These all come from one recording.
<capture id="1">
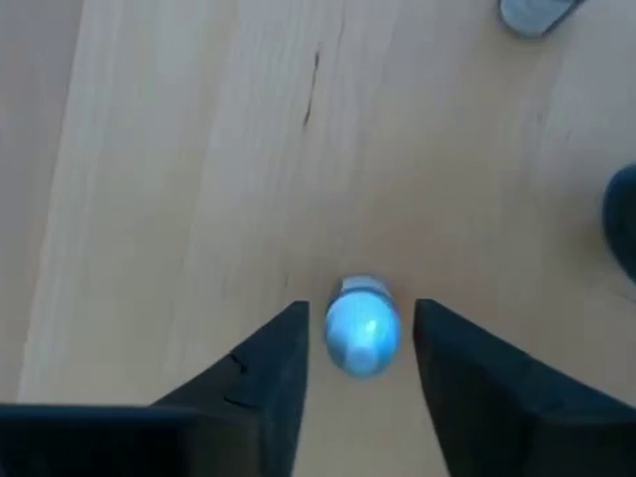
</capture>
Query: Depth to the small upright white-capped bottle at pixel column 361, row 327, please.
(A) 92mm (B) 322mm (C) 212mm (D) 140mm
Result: A
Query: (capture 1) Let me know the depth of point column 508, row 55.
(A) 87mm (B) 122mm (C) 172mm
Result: B
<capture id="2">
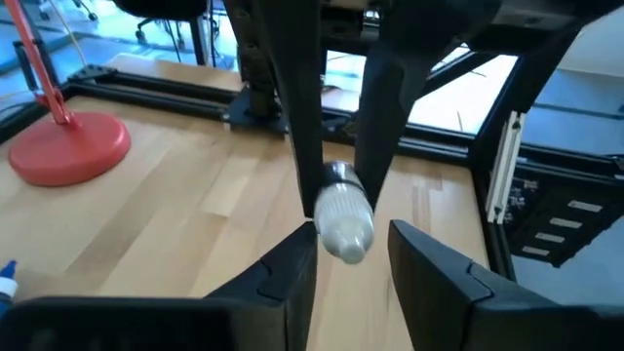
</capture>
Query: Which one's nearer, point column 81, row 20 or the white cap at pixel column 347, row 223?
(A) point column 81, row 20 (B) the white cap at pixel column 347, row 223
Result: B
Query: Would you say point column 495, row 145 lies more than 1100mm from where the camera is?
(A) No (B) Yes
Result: A
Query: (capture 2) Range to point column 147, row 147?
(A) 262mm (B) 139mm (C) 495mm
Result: C
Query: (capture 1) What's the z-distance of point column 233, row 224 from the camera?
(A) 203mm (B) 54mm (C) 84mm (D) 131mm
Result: D
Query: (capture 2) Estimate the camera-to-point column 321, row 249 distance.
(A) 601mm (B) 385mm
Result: B
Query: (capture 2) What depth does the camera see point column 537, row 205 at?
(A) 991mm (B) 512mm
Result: B
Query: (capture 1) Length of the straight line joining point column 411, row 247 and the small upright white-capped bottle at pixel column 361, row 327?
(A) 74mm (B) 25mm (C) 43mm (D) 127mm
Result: C
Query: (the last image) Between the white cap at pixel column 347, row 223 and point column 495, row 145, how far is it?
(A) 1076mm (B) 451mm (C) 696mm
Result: B
